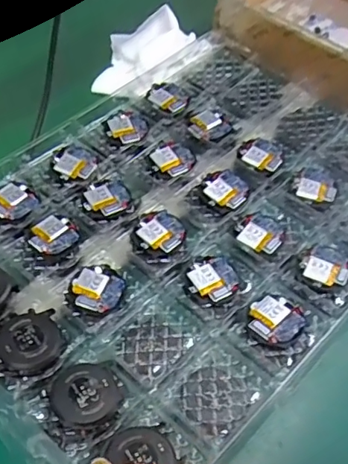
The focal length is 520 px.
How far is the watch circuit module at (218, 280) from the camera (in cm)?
40.0
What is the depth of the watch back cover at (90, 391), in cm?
34.3
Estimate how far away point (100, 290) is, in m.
0.387
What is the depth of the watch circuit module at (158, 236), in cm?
42.1
